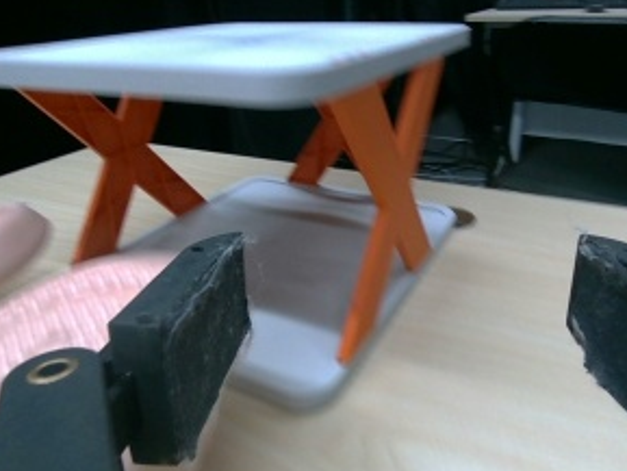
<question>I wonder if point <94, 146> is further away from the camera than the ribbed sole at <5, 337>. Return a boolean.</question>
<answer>True</answer>
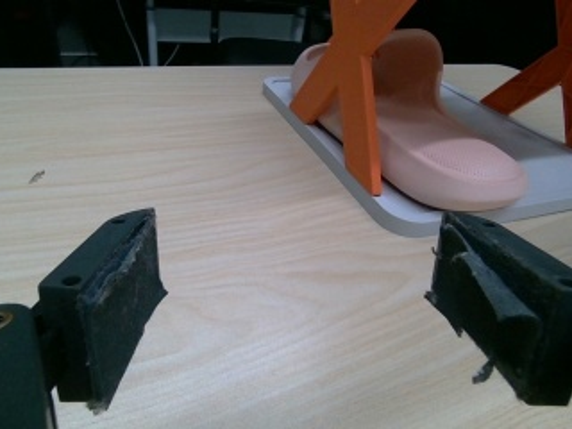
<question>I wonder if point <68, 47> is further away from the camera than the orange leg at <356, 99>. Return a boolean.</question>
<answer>True</answer>
